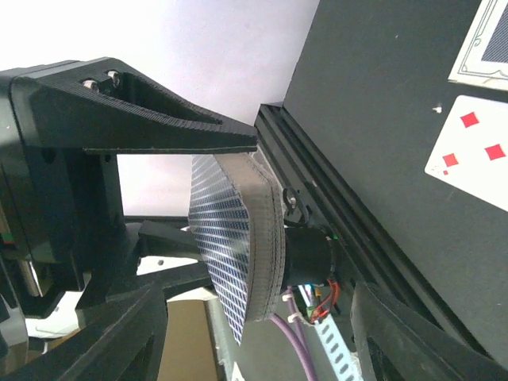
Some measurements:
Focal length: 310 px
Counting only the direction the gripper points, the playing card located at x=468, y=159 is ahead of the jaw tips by 14 cm.
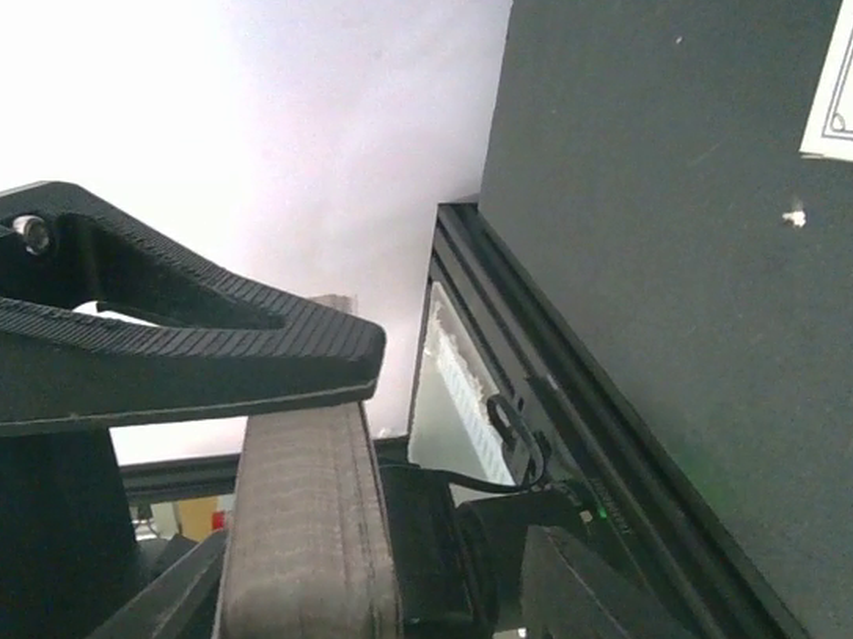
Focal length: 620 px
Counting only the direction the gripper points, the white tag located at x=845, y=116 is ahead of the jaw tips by 9 cm.
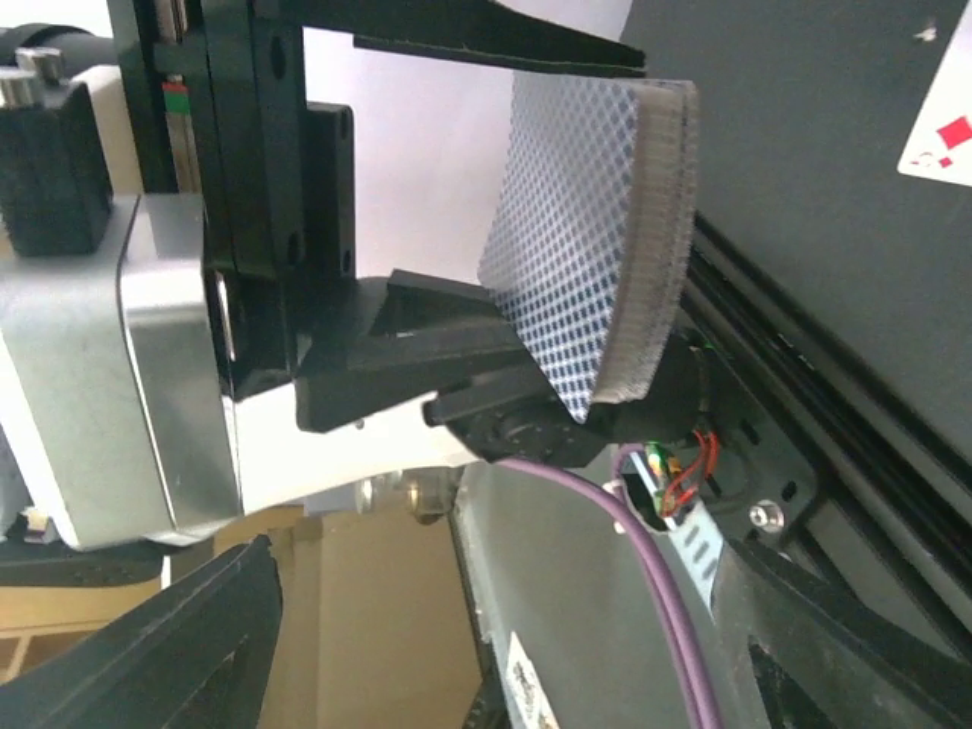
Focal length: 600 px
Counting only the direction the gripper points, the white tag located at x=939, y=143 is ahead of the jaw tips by 16 cm.
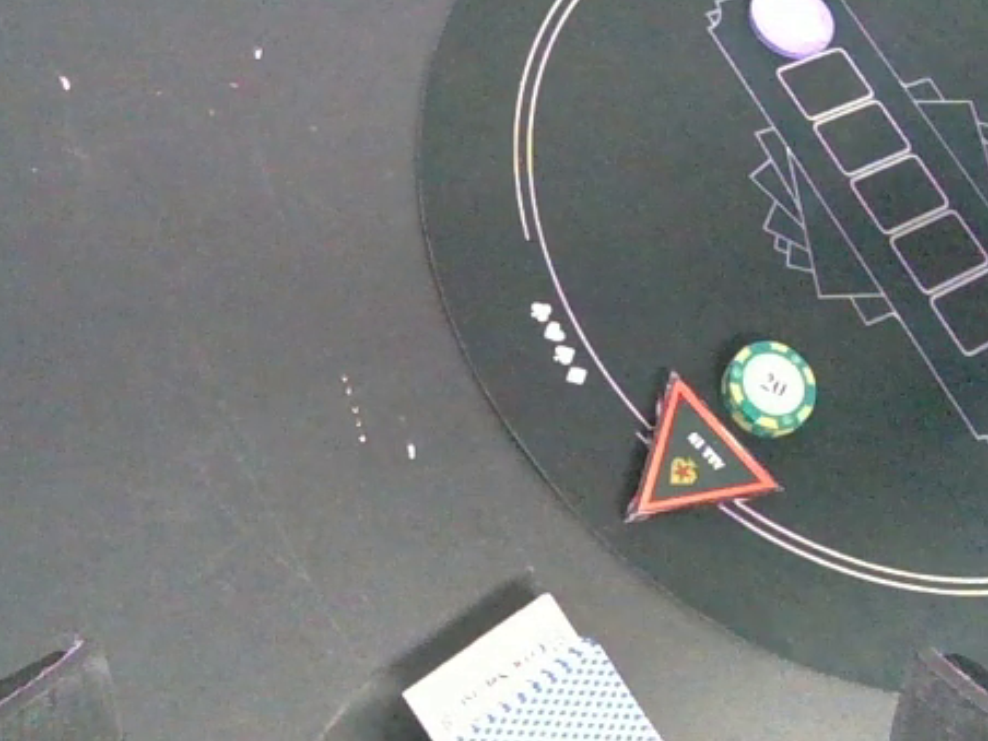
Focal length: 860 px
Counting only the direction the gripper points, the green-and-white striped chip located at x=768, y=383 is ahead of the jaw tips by 27 cm.
